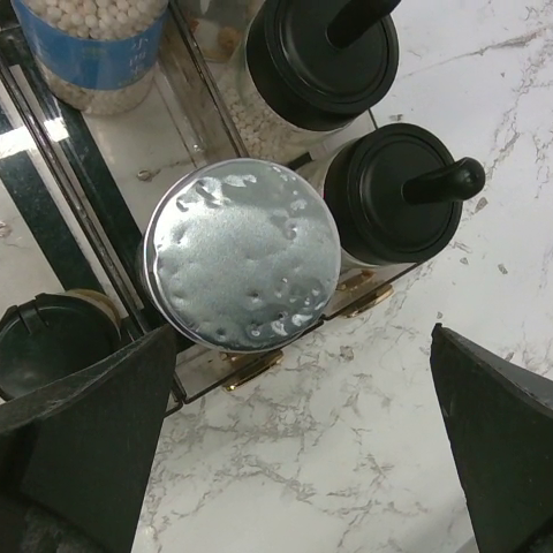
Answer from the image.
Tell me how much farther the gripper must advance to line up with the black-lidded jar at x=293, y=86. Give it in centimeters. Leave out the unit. 9.3
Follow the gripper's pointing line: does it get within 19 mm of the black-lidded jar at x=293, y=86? no
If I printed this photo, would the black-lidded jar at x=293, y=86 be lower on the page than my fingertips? no
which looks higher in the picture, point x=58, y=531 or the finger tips the finger tips
